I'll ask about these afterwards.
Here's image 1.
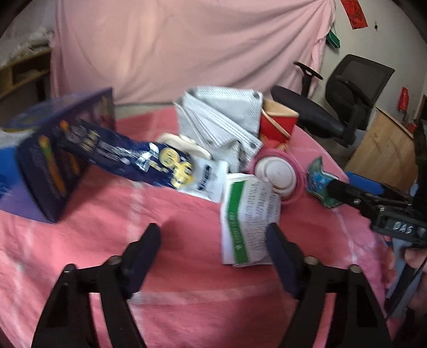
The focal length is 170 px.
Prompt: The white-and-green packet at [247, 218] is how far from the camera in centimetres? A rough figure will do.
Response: Roughly 12cm.

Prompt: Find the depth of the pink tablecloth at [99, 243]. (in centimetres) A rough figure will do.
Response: Roughly 10cm from the viewpoint.

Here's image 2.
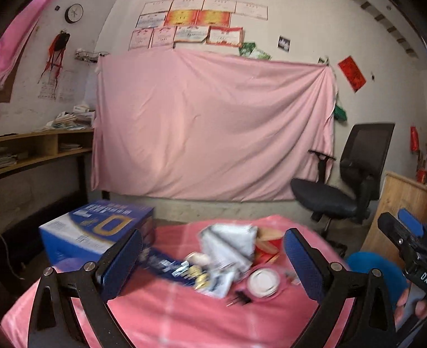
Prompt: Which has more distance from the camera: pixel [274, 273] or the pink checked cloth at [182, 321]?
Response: Pixel [274, 273] is the more distant one.

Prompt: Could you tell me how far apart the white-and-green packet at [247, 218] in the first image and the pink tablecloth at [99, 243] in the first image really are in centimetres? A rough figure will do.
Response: Close to 12cm.

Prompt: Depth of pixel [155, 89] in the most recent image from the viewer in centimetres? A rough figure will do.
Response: The camera is 106cm from pixel [155, 89] in the most recent image.

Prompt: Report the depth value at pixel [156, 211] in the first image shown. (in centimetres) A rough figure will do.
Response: Maybe 13cm.

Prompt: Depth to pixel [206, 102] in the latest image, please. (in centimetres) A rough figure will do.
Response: That's 109cm.

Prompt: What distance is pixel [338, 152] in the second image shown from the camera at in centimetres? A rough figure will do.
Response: About 114cm from the camera.

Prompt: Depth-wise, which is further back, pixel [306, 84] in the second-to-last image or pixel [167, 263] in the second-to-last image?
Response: Pixel [306, 84] in the second-to-last image is the farther one.

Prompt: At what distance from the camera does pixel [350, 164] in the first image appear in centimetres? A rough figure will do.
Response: It's roughly 69cm from the lens.

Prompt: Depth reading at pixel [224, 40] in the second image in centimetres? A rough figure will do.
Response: I'd say 101cm.

